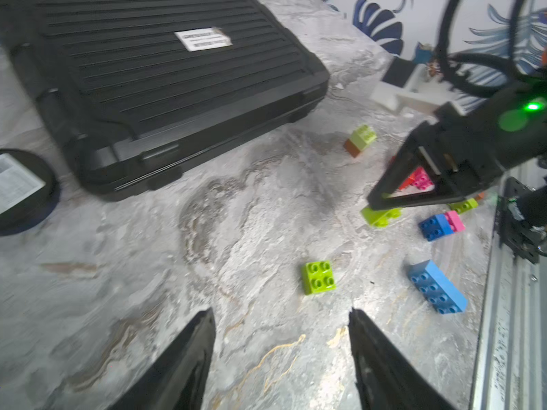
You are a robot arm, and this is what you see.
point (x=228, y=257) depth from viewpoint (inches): 10.5
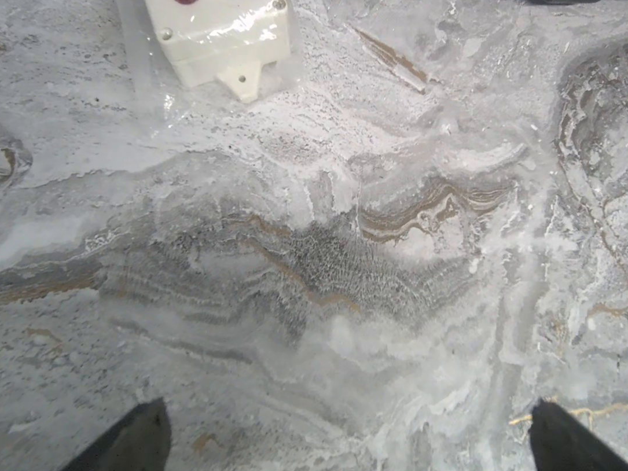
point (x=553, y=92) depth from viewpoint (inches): 8.1
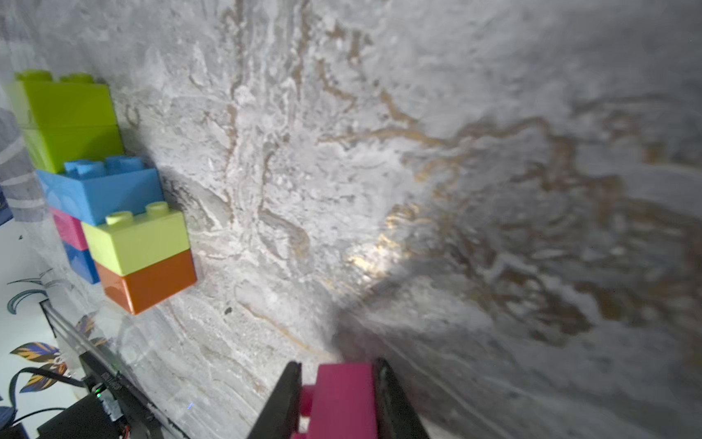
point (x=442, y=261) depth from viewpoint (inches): 2.9
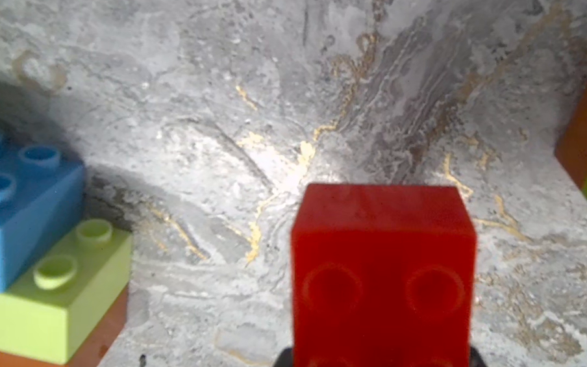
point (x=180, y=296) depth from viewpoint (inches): 6.3
